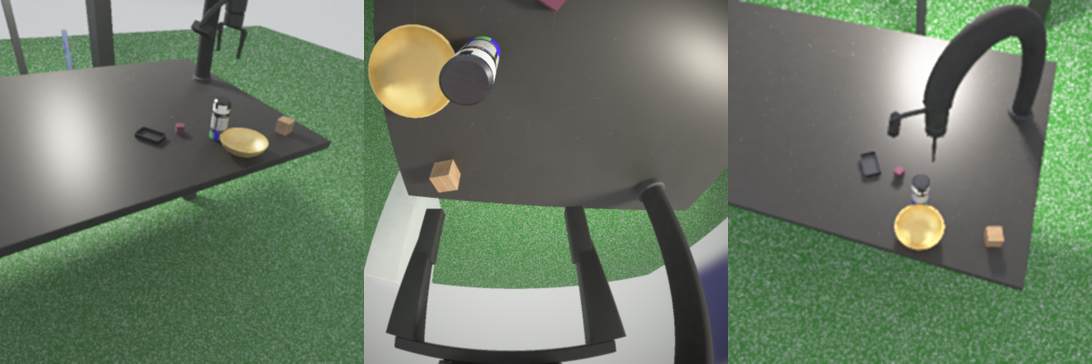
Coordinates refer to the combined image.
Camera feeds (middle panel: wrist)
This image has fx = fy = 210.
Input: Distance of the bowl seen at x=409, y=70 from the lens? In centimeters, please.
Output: 24.1 cm
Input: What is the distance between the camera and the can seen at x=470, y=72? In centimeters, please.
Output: 15.8 cm
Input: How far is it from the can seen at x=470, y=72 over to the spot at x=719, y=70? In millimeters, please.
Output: 482 mm
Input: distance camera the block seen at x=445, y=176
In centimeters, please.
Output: 36.6 cm
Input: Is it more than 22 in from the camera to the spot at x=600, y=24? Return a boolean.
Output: False
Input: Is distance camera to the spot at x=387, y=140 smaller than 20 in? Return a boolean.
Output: False
